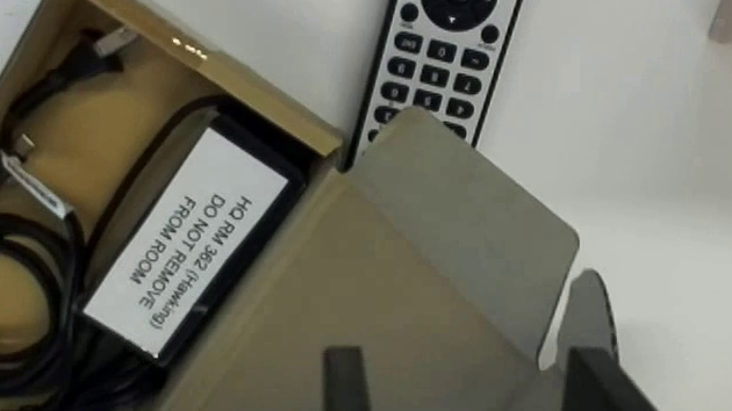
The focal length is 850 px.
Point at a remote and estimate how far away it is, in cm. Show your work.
Location: (452, 16)
Opposite edges: (388, 10), (508, 43)
Apparent size = sqrt((508 - 388)**2 + (43 - 10)**2) = 124 px
Physical size ~ 4.8 cm
Depth = focal length * physical size / apparent size = 850 * 4.8 / 124 = 32.9 cm
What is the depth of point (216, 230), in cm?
34.5
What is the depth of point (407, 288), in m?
0.301
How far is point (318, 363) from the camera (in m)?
0.315
